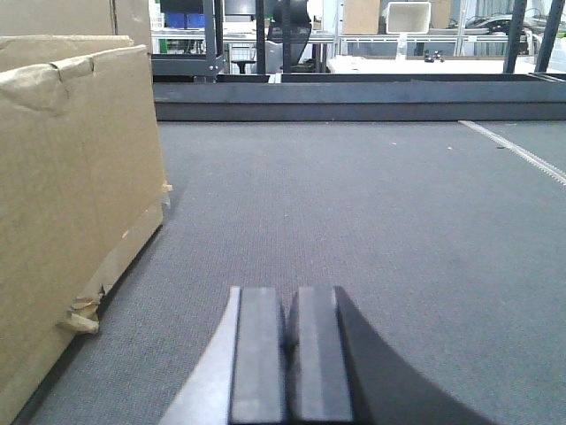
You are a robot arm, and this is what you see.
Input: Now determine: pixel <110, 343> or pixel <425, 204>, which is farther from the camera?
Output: Pixel <425, 204>.
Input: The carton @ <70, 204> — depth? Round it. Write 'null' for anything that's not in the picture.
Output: ~29 centimeters.
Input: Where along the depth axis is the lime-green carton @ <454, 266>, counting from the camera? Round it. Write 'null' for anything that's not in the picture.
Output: null
